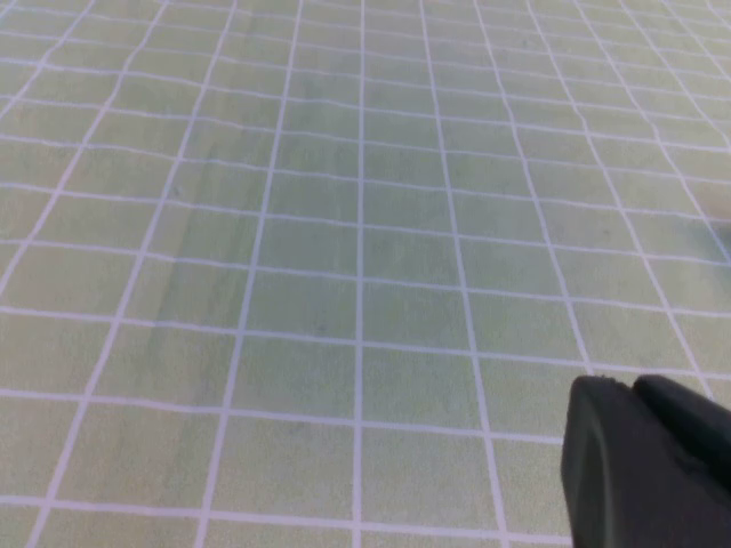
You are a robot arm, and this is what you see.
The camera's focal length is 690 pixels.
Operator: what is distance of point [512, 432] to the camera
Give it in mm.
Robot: Approximately 259 millimeters
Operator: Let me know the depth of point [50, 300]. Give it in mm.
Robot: Approximately 277 millimeters
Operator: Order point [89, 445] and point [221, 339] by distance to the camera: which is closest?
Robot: Point [89, 445]
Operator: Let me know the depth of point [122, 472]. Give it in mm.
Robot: Approximately 226 millimeters
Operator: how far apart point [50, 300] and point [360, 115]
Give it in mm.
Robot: Approximately 218 millimeters
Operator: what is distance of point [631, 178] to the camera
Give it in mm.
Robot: Approximately 406 millimeters
